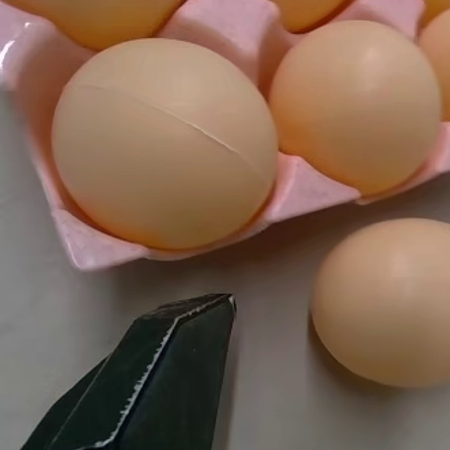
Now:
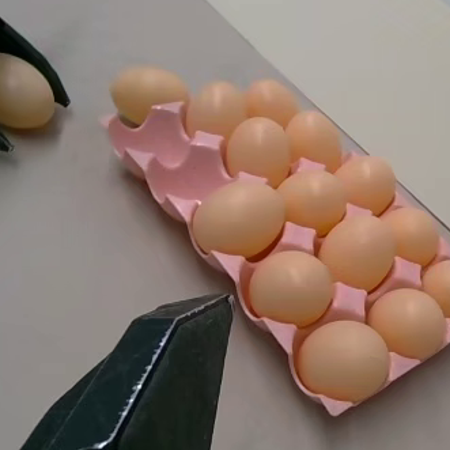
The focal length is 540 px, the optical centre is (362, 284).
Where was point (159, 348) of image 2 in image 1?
on the gripper
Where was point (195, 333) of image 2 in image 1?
on the gripper
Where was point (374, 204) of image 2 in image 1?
out of view
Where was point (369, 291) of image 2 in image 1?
[293, 20]
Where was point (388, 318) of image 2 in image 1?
[306, 72]
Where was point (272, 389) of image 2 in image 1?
[11, 182]
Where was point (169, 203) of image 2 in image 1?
out of view
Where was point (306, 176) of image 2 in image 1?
out of view
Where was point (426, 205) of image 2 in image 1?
out of view
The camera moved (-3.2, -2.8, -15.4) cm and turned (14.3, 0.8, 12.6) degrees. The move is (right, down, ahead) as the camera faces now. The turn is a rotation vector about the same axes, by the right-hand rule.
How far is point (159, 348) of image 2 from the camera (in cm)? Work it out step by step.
Same point in image 1: it moves with the camera, so can't triangulate
Depth by eye ~ 6.9 cm
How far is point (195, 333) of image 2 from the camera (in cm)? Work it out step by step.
Same point in image 1: it moves with the camera, so can't triangulate
Depth by eye ~ 8.1 cm
